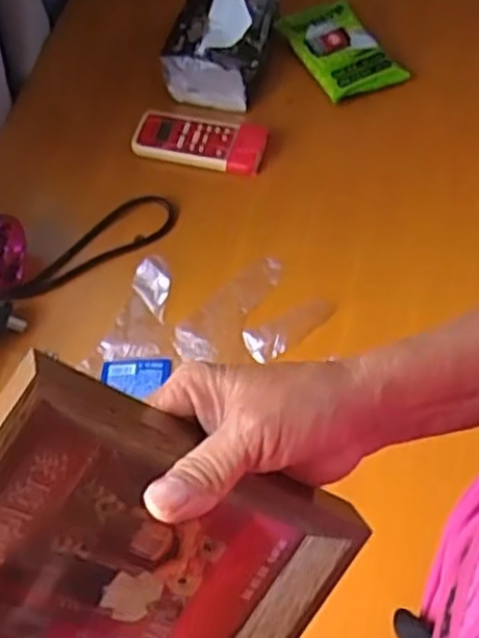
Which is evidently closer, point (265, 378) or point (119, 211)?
point (265, 378)

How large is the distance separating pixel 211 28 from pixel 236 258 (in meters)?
0.249

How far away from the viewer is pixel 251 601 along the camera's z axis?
1.194 ft

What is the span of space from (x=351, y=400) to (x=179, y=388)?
0.074 meters

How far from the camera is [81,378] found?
0.302 meters

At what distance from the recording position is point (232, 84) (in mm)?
752

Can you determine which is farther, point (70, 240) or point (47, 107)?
point (47, 107)

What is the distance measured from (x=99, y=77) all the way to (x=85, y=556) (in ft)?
2.353

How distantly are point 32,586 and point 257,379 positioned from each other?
0.414 feet

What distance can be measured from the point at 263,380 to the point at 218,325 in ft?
1.164

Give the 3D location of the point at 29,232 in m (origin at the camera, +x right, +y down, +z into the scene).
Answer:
(-0.209, -0.088, 0.758)

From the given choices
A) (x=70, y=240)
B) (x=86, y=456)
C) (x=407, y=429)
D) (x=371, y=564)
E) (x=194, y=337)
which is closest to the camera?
(x=86, y=456)

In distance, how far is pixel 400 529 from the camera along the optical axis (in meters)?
0.555

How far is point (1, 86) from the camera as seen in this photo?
792 millimetres

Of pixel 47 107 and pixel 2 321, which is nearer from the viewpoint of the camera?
pixel 2 321

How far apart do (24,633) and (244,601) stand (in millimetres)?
98

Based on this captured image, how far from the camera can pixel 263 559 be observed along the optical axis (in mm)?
361

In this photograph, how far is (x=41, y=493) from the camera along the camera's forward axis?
1.025 feet

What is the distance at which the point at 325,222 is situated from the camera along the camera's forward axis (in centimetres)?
69.9

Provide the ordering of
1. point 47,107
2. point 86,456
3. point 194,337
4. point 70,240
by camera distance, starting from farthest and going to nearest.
point 47,107
point 70,240
point 194,337
point 86,456

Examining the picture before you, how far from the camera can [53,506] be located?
1.036 ft

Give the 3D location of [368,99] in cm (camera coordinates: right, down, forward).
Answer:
(13.7, -23.5, 77.4)

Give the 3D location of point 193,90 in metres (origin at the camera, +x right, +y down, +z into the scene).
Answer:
(-0.048, -0.240, 0.769)
